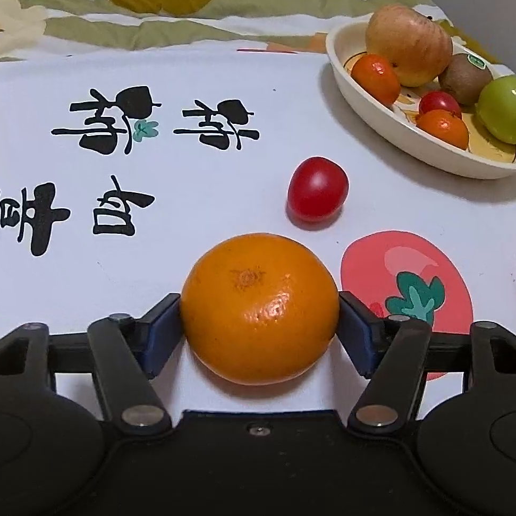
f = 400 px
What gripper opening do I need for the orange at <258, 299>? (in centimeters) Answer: 5.5cm
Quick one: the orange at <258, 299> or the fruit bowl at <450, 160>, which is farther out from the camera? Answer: the fruit bowl
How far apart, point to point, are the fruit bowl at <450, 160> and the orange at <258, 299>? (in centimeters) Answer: 16.3cm
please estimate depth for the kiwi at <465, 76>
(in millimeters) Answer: 282mm
